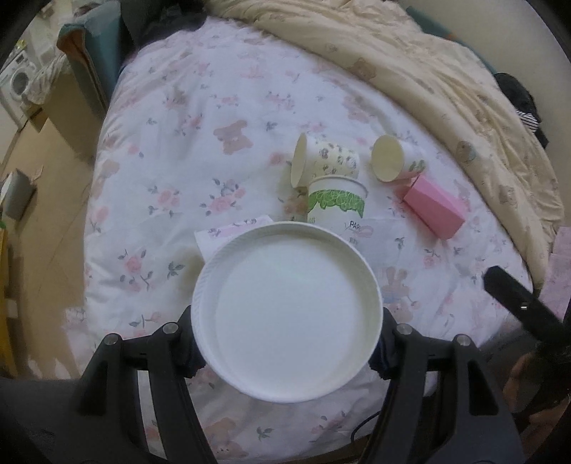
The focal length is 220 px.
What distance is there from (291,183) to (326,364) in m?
0.24

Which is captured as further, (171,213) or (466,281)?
(466,281)

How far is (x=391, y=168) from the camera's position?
11.09 inches

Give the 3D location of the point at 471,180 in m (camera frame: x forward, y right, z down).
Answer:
(0.344, 0.402, -0.106)

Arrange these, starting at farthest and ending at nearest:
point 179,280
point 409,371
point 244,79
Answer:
point 244,79, point 179,280, point 409,371

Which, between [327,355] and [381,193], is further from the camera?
[381,193]

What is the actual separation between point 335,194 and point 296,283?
155 mm

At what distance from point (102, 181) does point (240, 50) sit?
16.25 inches

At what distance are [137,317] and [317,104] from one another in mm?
420

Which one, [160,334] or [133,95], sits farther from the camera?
[133,95]

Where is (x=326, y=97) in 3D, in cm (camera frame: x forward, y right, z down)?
(36.3, 7.5, -25.2)

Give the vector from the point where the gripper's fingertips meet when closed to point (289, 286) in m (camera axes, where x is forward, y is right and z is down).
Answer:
(-0.057, 0.001, -0.015)

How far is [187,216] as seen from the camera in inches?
9.21

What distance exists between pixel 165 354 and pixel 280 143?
0.969ft

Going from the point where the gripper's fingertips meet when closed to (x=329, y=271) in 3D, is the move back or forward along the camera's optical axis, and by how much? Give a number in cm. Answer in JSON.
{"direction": "back", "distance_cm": 5.5}

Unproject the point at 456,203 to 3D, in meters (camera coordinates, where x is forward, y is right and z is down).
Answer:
(0.251, 0.250, -0.038)

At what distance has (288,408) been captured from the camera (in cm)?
17.2

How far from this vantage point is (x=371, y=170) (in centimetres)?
31.4

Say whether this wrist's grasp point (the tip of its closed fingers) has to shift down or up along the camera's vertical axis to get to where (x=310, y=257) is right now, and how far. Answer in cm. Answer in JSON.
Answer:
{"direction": "up", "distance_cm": 2.5}

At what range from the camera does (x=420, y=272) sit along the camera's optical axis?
265 millimetres

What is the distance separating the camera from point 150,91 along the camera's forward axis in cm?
28.3

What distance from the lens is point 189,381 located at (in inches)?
6.52

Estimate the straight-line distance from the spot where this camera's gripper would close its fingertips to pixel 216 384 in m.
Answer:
0.15

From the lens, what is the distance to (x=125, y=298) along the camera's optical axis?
18.2 centimetres

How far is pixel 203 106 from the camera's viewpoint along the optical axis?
297 millimetres

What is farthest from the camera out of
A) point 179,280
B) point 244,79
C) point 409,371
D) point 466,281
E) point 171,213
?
point 244,79

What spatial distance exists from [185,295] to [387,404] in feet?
0.68
